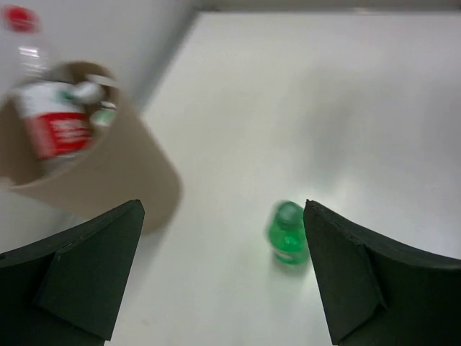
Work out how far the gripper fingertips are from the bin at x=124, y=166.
Approx. 9.4 inches
